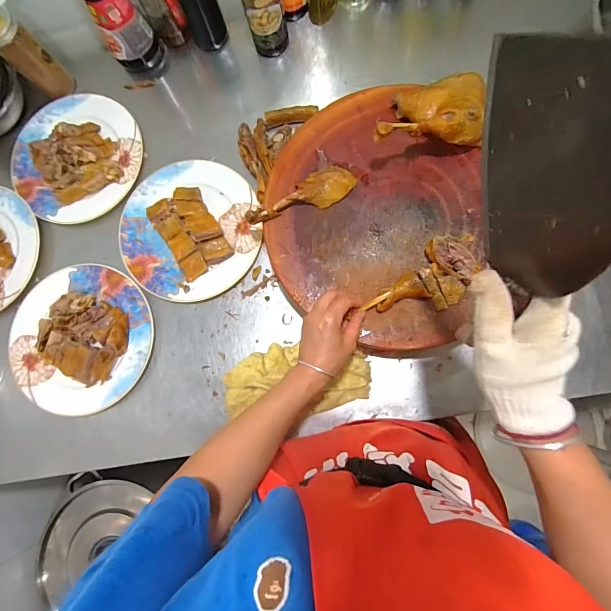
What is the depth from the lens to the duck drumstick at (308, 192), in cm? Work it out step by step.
Opposite edges: (250, 224), (349, 170)
Real size parallel to the image plane ≈ 17.0 cm
Size in pixels = sqrt((349 - 250)^2 + (224 - 170)^2) = 113 px
Focal length ≈ 360 px
Depth = focal length * real size / size in pixels = 360 * 17.0 / 113 = 54.2 cm
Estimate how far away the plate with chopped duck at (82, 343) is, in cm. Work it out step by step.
Opposite edges: (80, 264), (80, 417)
Real size parallel to the image plane ≈ 26.3 cm
Size in pixels = 417 - 264 = 153 px
Depth = focal length * real size / size in pixels = 360 * 26.3 / 153 = 61.9 cm
